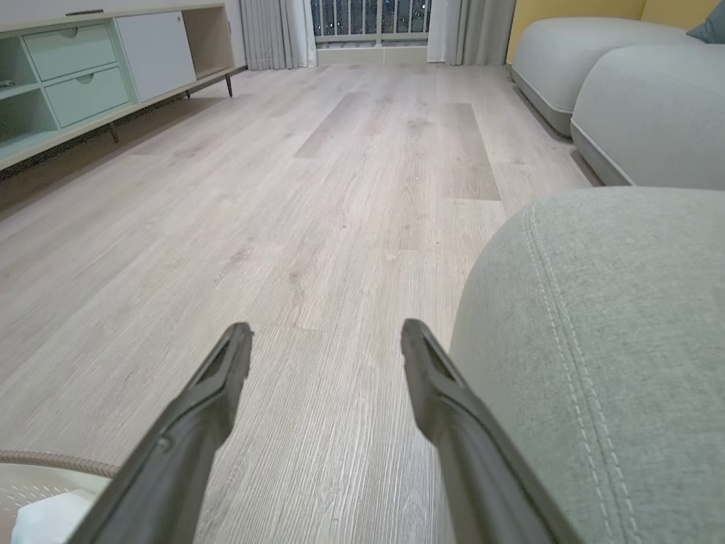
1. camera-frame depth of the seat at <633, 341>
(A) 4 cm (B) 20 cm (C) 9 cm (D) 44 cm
(B) 20 cm
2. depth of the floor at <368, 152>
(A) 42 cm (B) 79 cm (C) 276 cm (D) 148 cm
(D) 148 cm
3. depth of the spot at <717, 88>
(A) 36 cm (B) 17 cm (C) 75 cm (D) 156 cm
(C) 75 cm
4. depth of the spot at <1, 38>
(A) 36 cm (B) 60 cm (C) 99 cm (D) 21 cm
(C) 99 cm
